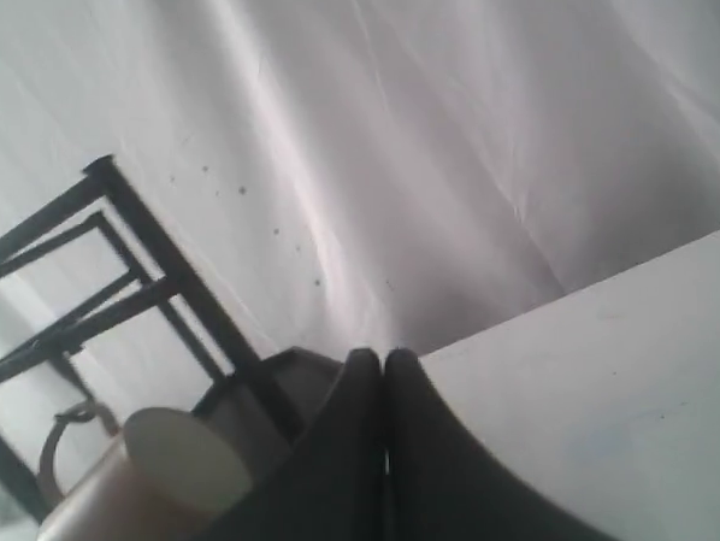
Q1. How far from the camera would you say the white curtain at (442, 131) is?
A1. Around 783 millimeters

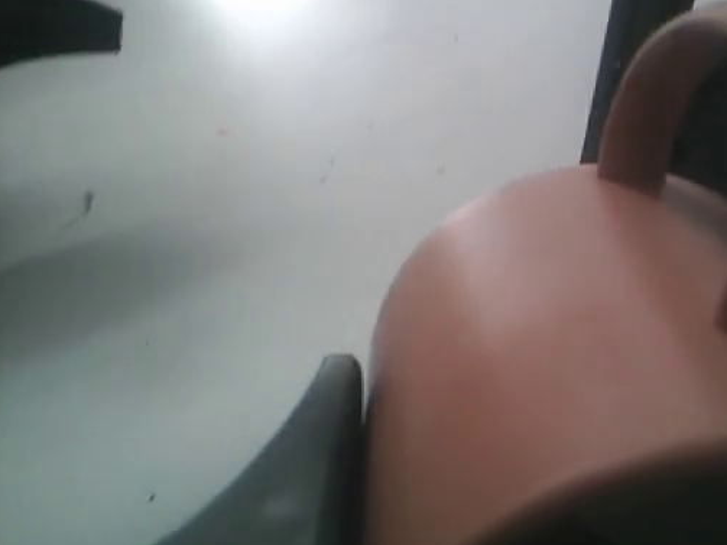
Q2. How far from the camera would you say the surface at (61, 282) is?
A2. Around 442 millimeters

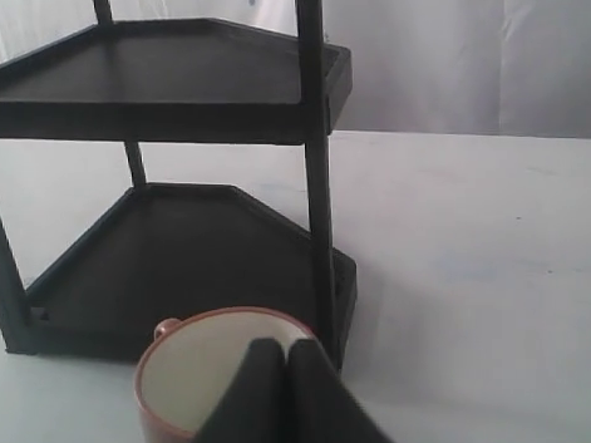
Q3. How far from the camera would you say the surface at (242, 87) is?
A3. Around 340 millimeters

